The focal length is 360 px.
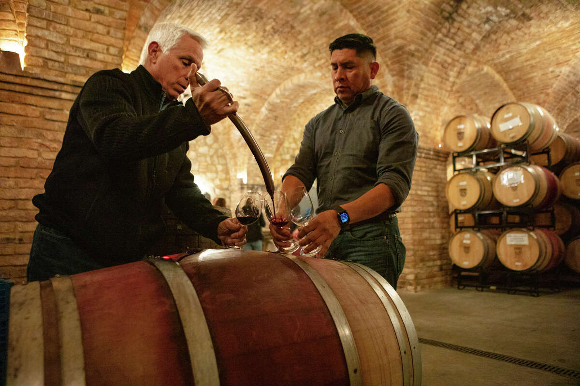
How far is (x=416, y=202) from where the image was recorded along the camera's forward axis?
22.4 ft

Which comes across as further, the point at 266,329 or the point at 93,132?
the point at 93,132

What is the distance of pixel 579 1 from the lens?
257 inches

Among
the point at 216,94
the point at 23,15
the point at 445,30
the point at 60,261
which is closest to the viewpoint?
the point at 216,94

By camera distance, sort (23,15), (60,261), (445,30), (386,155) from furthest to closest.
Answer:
(445,30) → (23,15) → (386,155) → (60,261)

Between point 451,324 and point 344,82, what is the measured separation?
357cm

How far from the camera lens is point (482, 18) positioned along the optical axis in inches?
258

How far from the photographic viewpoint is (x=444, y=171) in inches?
298

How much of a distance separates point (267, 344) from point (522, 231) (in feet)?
21.3

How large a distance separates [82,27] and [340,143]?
3.41 meters

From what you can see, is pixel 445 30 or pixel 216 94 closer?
pixel 216 94

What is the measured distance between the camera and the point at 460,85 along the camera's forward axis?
968cm

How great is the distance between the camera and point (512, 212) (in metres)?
6.39

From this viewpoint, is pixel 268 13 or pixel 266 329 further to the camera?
pixel 268 13

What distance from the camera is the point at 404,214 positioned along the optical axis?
6.77m

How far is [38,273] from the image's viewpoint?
4.67 feet

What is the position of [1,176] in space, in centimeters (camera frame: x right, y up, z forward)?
(-261, 15, 329)

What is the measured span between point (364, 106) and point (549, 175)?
6.13 m

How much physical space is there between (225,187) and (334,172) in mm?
9829

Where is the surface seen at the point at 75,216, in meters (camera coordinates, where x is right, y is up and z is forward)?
(-0.79, -0.09, 1.34)

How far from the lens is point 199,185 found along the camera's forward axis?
1106 centimetres

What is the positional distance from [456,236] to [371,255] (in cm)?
588

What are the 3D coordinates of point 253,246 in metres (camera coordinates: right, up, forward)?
(-0.62, -0.92, 6.21)
